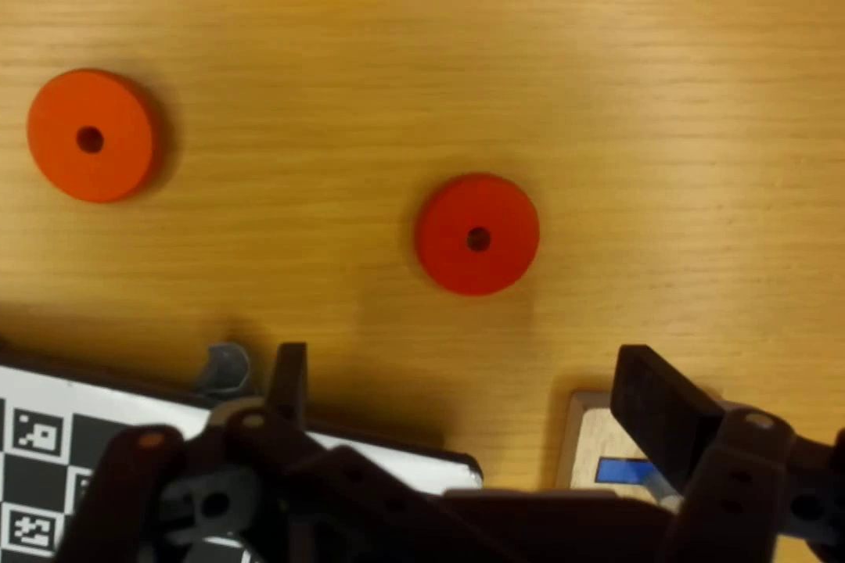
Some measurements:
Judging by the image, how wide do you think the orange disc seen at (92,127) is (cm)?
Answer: 4 cm
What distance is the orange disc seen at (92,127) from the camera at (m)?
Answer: 0.16 m
